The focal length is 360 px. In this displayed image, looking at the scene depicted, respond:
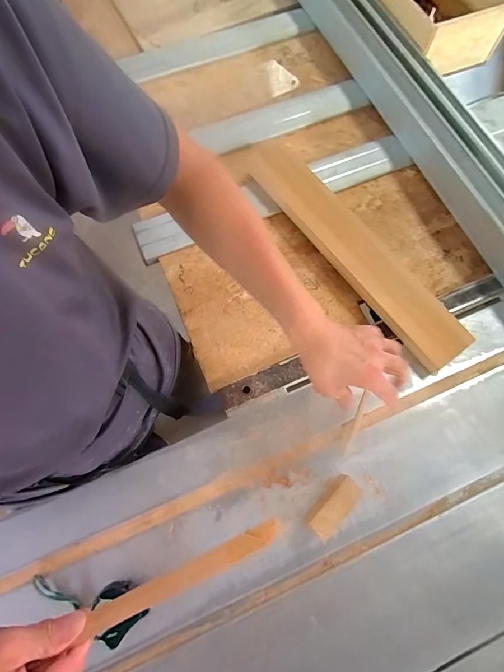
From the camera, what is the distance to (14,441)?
0.305m

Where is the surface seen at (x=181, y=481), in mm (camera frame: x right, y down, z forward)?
(-101, 210, 515)

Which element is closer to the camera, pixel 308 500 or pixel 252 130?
pixel 308 500

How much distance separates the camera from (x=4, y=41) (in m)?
0.195

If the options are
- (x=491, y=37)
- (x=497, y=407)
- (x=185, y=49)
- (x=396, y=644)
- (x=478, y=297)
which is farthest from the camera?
(x=185, y=49)

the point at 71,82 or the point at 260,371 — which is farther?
the point at 260,371

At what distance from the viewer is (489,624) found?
457mm

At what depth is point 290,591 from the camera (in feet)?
1.560

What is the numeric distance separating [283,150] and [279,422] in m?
0.521

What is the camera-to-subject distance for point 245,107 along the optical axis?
76.0cm

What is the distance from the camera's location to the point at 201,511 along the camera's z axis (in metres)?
0.498

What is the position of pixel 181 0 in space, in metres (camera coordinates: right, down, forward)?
(-0.176, -0.836, 0.889)

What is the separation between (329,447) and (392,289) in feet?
0.875

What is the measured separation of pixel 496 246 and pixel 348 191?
31.2 centimetres

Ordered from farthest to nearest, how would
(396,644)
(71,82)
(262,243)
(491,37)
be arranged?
(491,37) > (396,644) > (262,243) > (71,82)

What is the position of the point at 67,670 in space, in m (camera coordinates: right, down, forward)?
(-0.152, 0.275, 0.294)

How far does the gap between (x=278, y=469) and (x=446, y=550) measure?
0.819 feet

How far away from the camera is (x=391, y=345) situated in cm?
43.5

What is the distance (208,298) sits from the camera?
0.617m

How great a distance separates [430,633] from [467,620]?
0.052m

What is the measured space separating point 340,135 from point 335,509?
689mm

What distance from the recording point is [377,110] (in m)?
0.735

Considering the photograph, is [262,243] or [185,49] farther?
[185,49]
